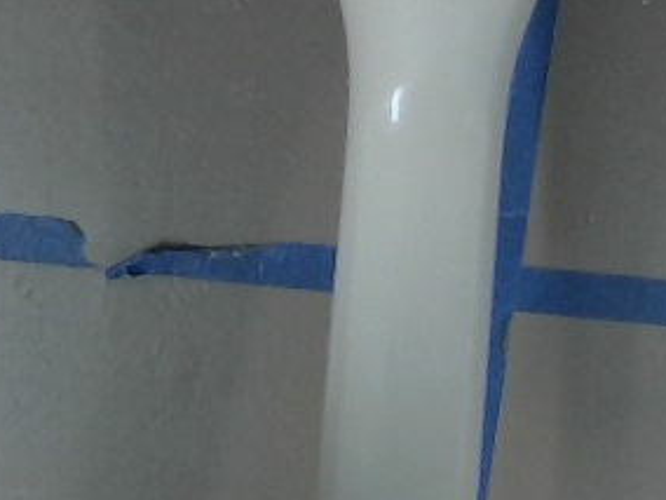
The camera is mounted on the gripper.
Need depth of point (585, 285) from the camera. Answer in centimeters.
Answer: 22.1 centimeters
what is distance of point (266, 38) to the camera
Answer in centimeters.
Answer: 21.1 centimeters
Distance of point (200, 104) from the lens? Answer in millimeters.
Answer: 215 millimeters
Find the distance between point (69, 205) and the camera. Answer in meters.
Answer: 0.222 meters
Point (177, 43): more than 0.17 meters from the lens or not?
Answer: Yes
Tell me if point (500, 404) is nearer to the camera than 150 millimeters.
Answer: No
